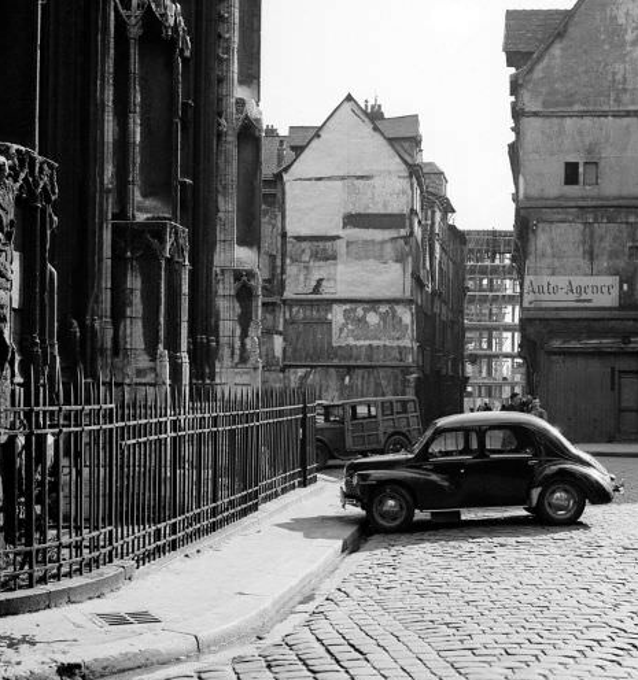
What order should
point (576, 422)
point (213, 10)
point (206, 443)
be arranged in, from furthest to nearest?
point (576, 422), point (213, 10), point (206, 443)

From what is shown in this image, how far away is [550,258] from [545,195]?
2.29m

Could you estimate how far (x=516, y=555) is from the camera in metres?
13.0

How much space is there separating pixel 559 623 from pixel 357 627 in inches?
55.4

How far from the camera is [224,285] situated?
22344mm

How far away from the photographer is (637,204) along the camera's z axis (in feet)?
139

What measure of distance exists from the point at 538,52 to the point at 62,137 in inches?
1111

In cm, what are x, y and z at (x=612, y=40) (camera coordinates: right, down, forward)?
(963, -983, 4322)

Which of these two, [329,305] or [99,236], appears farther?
[329,305]

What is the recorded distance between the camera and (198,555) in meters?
12.4

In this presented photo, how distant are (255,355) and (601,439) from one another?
20005 millimetres

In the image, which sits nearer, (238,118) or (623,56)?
(238,118)

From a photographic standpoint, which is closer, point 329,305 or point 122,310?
point 122,310

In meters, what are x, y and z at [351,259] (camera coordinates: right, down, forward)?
(1.32, -3.23, 52.72)

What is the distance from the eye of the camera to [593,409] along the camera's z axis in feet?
130

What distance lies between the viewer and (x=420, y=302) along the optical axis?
55118 millimetres

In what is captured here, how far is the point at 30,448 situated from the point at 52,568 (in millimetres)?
915

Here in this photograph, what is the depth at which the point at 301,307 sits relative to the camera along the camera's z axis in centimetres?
5253

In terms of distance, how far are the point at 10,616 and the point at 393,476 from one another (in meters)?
7.51

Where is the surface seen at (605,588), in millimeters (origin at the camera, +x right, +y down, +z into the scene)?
(2353, 2043, 10680)

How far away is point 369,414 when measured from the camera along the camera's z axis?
101 feet

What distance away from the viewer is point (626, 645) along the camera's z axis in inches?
323

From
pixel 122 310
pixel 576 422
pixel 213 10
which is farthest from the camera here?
pixel 576 422
